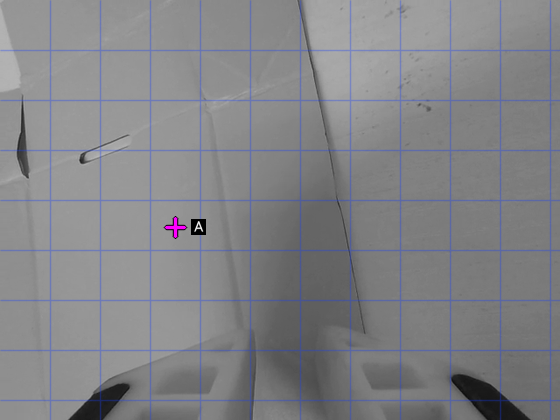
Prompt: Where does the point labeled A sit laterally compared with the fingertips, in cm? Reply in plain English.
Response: Just about 3.5 cm left.

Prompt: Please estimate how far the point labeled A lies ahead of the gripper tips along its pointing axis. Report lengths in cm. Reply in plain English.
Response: 2.6 cm forward.

